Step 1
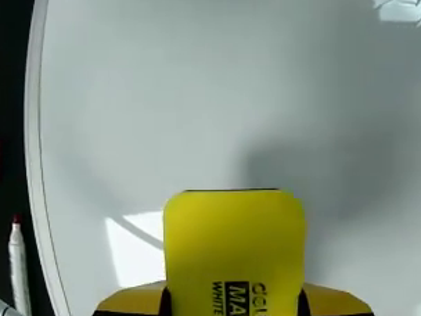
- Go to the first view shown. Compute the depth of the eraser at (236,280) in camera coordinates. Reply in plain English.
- The eraser at (236,280) is at a depth of 9.0 centimeters.
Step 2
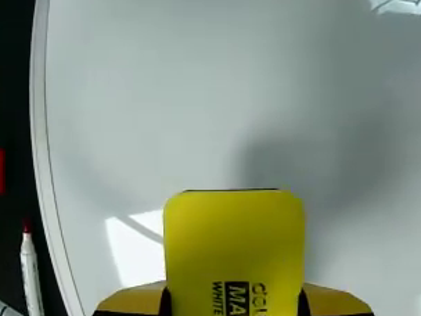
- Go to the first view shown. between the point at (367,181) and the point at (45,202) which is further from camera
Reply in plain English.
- Checking the point at (367,181) against the point at (45,202), the farther from the camera turns out to be the point at (45,202).
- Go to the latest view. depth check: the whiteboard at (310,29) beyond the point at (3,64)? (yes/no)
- No.
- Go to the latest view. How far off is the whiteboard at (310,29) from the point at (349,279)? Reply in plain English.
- As the crow flies, the point at (349,279) to the whiteboard at (310,29) is 18.1 centimeters.
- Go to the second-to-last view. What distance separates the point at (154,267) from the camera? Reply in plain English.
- The depth of the point at (154,267) is 18.9 centimeters.
